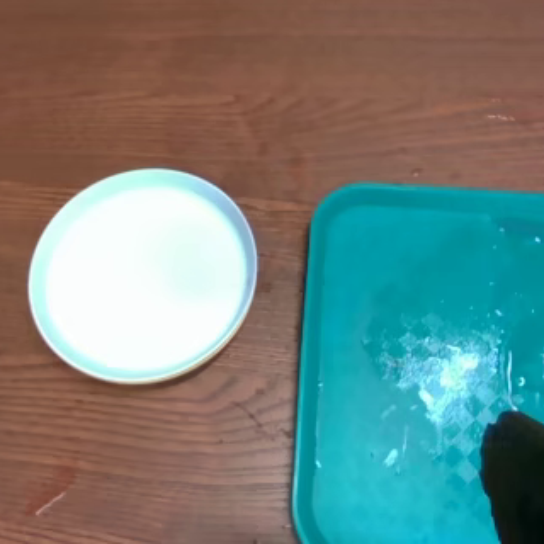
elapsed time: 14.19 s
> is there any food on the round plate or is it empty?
it's empty
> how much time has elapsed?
14.19 s
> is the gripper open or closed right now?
can't tell, only a dark bit shows at the edge
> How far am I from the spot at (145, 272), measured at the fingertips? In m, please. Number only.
0.37
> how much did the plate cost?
i can't tell the plate's price from a photo.
